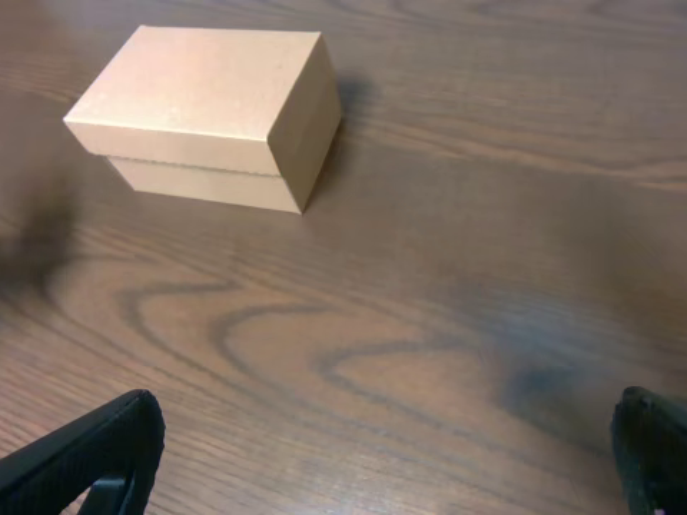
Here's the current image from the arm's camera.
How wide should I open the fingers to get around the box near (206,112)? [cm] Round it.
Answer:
That'd be about 15 cm.
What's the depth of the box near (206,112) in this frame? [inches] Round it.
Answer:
15 in, roughly.
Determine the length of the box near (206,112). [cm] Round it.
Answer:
It's about 22 cm long.
